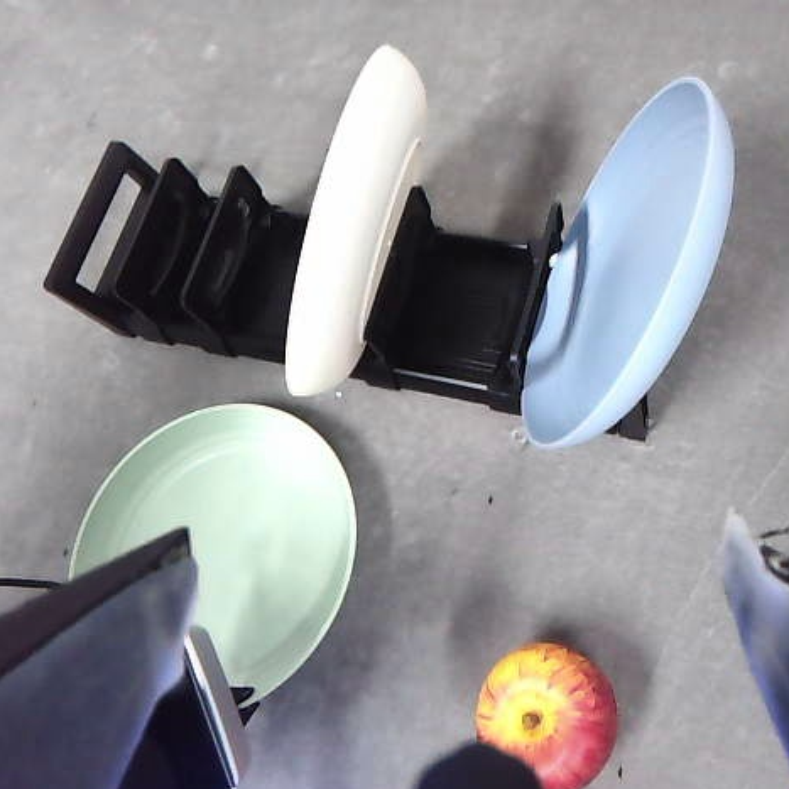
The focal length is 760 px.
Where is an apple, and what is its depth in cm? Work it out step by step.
Location: (548, 715)
Endpoints: (494, 666), (607, 759)
Span in the image = √((607 − 494)² + (759 − 666)²) = 146 px
Real span ≈ 6.8 cm
Depth = focal length × real span ÷ span in the image = 760 × 6.8 ÷ 146 = 35.4 cm
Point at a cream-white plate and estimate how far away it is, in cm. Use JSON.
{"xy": [357, 210], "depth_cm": 34.1}
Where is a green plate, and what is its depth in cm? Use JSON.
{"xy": [220, 526], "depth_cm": 50.9}
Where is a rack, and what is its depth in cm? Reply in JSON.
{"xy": [169, 254], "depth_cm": 55.3}
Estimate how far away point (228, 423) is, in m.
0.518
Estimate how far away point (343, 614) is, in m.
0.472
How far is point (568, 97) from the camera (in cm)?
55.8
